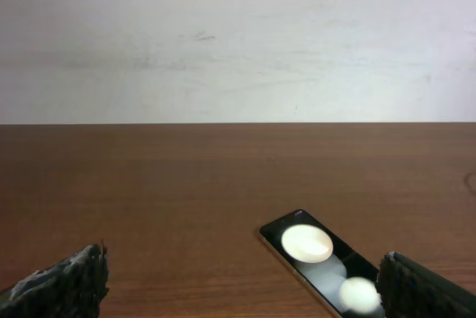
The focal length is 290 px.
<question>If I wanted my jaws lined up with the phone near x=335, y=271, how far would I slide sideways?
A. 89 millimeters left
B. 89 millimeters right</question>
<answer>B</answer>
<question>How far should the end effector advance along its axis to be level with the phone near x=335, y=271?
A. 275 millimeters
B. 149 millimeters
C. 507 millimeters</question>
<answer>B</answer>
